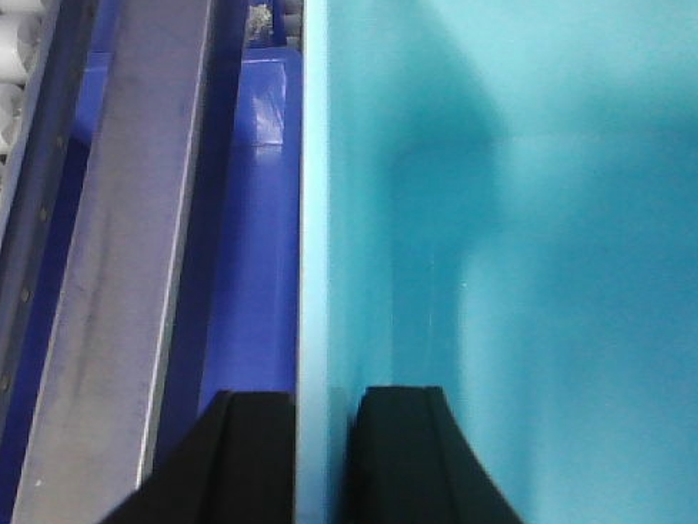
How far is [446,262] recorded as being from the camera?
219 mm

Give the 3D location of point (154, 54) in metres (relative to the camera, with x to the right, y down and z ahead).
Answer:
(-0.071, -0.076, 0.256)

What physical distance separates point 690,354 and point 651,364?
0.44 inches

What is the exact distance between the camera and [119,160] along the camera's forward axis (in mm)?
240

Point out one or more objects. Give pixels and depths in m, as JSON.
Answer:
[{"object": "pale blue bin", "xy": [588, 212], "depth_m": 0.220}]

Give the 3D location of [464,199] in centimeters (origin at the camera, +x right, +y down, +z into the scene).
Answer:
(3.6, -2.0, 22.5)

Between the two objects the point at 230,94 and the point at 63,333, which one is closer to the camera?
the point at 63,333

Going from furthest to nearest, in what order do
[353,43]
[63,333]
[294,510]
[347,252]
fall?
[63,333]
[353,43]
[347,252]
[294,510]

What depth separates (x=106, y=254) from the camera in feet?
0.747

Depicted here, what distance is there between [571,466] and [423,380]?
1.81 inches

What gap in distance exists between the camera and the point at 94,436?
208 mm

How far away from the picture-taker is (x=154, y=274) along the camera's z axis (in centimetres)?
22.6

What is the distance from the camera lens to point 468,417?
8.30 inches

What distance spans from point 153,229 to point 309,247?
0.427 feet

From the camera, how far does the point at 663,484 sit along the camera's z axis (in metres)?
0.202

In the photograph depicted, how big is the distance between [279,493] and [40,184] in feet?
0.806

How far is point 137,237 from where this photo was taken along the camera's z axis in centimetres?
23.1
